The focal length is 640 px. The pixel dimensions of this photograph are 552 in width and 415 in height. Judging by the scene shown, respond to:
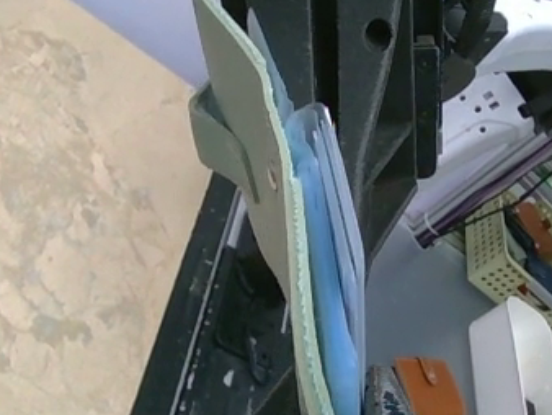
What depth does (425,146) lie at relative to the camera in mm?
231

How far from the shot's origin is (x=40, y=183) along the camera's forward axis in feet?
2.016

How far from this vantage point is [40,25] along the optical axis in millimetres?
740

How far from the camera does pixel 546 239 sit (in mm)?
1108

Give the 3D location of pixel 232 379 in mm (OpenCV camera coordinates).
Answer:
(-40, 164, 605)

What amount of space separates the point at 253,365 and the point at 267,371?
16 millimetres

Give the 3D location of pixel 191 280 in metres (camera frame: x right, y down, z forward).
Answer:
(-0.082, 0.074, 0.654)

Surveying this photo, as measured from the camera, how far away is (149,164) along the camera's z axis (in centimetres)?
71.5

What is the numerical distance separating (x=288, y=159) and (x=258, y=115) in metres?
0.013

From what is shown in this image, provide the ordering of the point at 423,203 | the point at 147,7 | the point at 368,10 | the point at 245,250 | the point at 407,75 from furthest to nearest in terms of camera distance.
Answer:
the point at 423,203 → the point at 147,7 → the point at 245,250 → the point at 407,75 → the point at 368,10

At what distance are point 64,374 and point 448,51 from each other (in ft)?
1.252

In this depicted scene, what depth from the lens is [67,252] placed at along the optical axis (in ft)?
1.929

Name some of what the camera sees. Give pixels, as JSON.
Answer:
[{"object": "card holder", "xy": [265, 188]}]

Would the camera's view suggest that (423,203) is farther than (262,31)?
Yes

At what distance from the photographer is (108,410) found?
520mm

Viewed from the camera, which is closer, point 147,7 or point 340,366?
point 340,366

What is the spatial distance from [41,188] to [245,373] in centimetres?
25.0

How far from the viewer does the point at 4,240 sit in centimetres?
55.9
